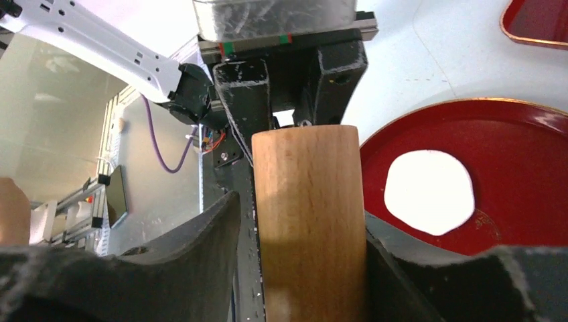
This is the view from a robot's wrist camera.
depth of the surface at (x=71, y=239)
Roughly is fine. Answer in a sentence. The camera sees the surface at (x=71, y=239) at a depth of 32 inches.
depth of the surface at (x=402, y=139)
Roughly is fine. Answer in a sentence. The camera sees the surface at (x=402, y=139) at a depth of 14 inches.
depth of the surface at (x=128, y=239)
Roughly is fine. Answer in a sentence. The camera sees the surface at (x=128, y=239) at a depth of 26 inches.
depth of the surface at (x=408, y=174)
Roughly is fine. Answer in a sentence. The camera sees the surface at (x=408, y=174) at a depth of 14 inches.
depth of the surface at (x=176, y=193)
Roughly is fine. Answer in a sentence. The camera sees the surface at (x=176, y=193) at a depth of 24 inches.
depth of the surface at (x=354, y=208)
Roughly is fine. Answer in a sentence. The camera sees the surface at (x=354, y=208) at a depth of 3 inches.
